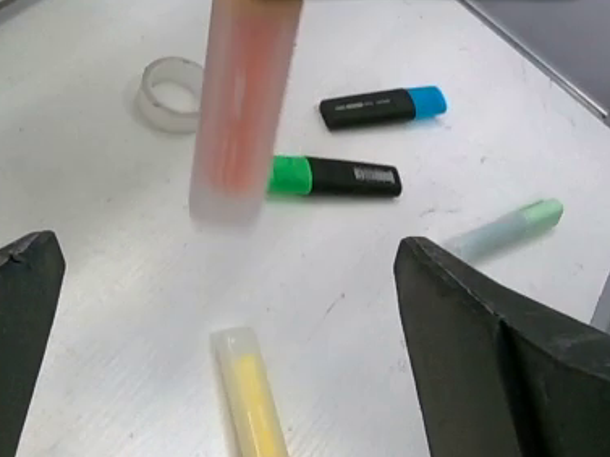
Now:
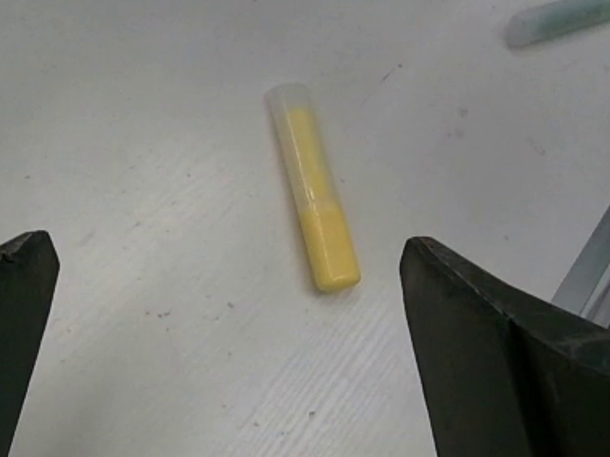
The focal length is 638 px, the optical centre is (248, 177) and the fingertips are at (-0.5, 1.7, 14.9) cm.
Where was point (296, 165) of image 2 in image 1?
[244, 421]
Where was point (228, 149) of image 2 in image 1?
[173, 401]
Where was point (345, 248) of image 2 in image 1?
out of view
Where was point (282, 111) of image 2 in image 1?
[228, 358]
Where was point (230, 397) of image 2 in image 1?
out of view
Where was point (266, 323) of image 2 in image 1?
out of view
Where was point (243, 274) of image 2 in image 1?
out of view
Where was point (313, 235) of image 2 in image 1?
out of view
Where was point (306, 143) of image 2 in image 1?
[254, 396]
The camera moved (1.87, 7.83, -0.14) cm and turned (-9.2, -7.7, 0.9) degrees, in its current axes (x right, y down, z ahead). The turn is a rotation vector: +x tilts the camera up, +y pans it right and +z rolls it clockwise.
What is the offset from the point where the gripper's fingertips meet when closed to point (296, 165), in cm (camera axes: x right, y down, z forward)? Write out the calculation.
Match in image 1: (244, 421)
Lens distortion: small
With the camera's turn undone = (244, 421) rotated by (9.2, 7.7, -0.9) degrees = (331, 310)
Parallax in y = 310 − 165 = 145 px
Pixels from centre = 310 − 177 = 133 px
Depth = (focal length × move down − pixels from centre × move ahead) / parallax = (638 × 7.83 − 133 × (-0.14)) / 145 = (4995.54 − (-18.62)) / 145 = 5014.16 / 145 = 34.6 cm
Right of the camera = (x − centre x) × depth / focal length = (296 − 248) × 34.6 / 638 = 2.6 cm
Down from the camera = (y − centre y) × depth / focal length = (165 − 177) × 34.6 / 638 = -0.7 cm
Offset = (right, down, depth) − fingertips = (2.6, -0.7, 34.6) − (-0.5, 1.7, 14.9) = (3.1, -2.4, 19.7) cm
Between the fingers? no
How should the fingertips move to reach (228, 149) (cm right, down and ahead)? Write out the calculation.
Match in image 1: (173, 401)
Lens distortion: small
With the camera's turn undone = (173, 401) rotated by (9.2, 7.7, -0.9) degrees = (263, 290)
Parallax in y = 290 − 149 = 141 px
Pixels from centre = 290 − 177 = 113 px
Depth = (focal length × move down − pixels from centre × move ahead) / parallax = (638 × 7.83 − 113 × (-0.14)) / 141 = (4995.54 − (-15.82)) / 141 = 5011.36 / 141 = 35.5 cm
Right of the camera = (x − centre x) × depth / focal length = (228 − 248) × 35.5 / 638 = -1.1 cm
Down from the camera = (y − centre y) × depth / focal length = (149 − 177) × 35.5 / 638 = -1.6 cm
Offset = (right, down, depth) − fingertips = (-1.1, -1.6, 35.5) − (-0.5, 1.7, 14.9) = (-0.6, -3.3, 20.6) cm
Between the fingers? no
